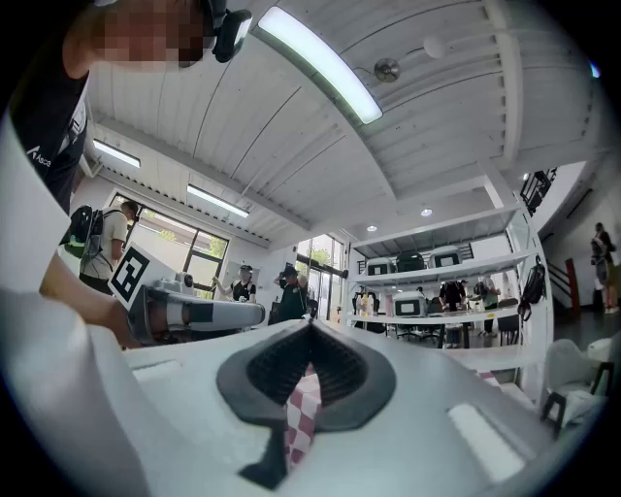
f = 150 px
### Give the depth of the spot at pixel (216, 170) relative to the camera. Roughly is fine.
Depth: 2.1 metres.

### How far is the spot at pixel (401, 256) from me, looking through this camera? Roughly is fine.
The depth is 1.5 metres.

### What's the z-distance of the spot at pixel (206, 172) from the camera? Roughly is fine.
Estimated at 2.0 metres.

### How far is the spot at pixel (252, 257) from me, looking through this camera? Roughly is fine.
I'd say 4.5 metres.

### How far does the spot at pixel (192, 155) sit from the spot at pixel (304, 202)? Roughly is fine.
Approximately 2.2 metres.

### i need the depth for the spot at pixel (192, 155)
Roughly is fine.
About 1.8 metres from the camera.

### How far does the spot at pixel (216, 170) sit from the spot at pixel (252, 257)? Roughly is fine.
I get 2.9 metres.

